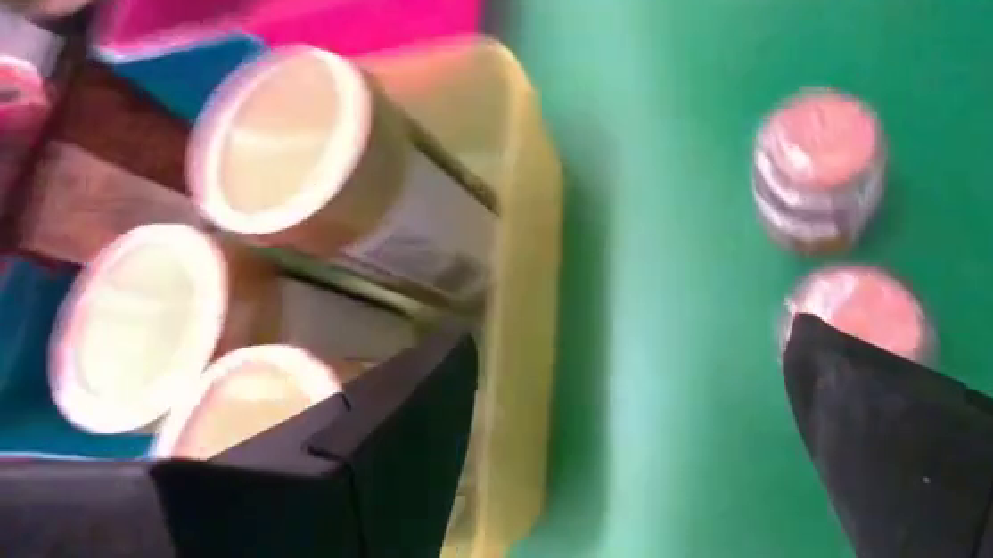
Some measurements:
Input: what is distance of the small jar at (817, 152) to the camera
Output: The depth is 20 cm.
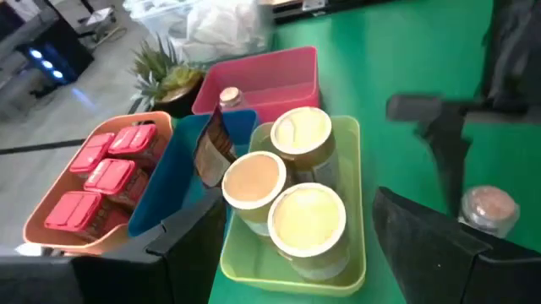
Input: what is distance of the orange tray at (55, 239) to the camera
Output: The depth is 36 cm.
